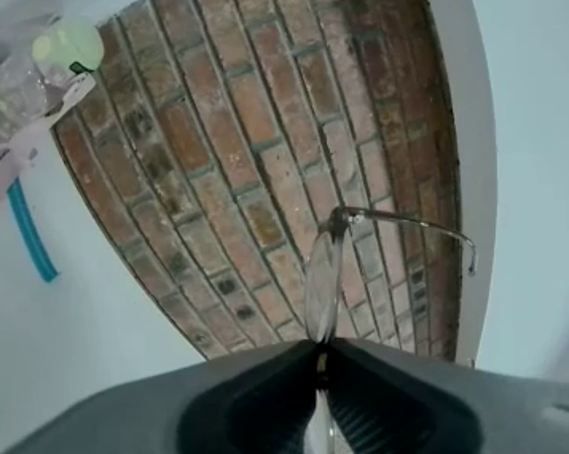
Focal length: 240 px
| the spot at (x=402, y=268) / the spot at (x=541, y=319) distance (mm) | 642 |
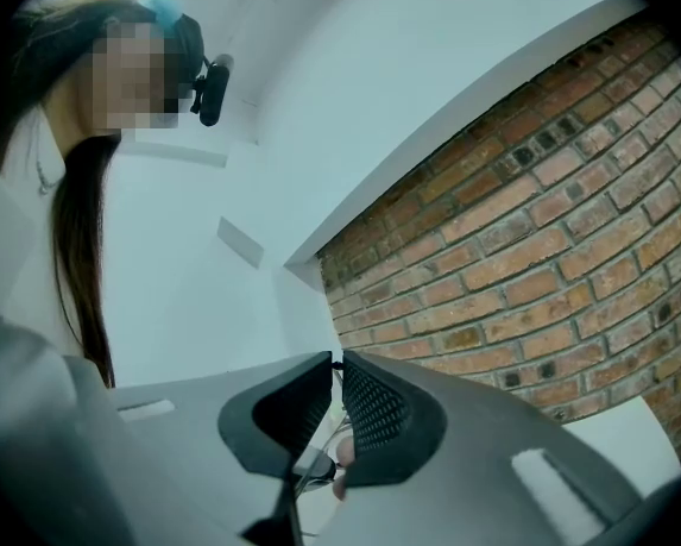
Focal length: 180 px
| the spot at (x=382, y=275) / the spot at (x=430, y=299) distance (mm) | 157 |
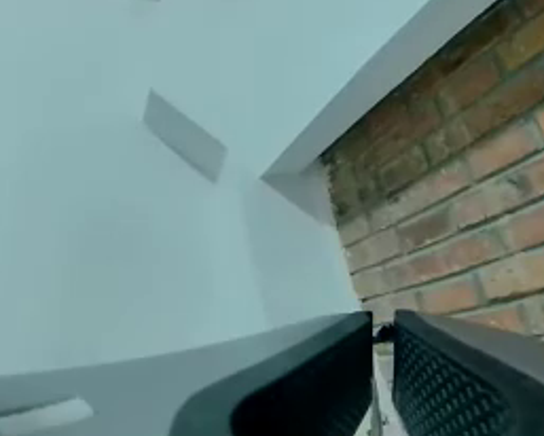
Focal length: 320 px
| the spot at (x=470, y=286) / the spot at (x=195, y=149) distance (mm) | 638 |
